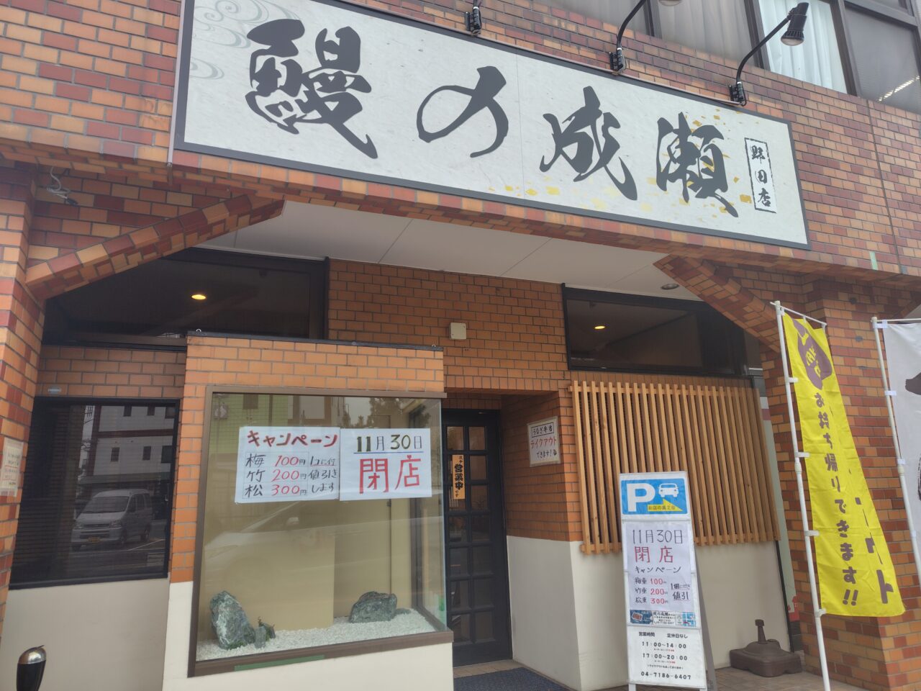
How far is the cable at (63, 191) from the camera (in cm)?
266.0
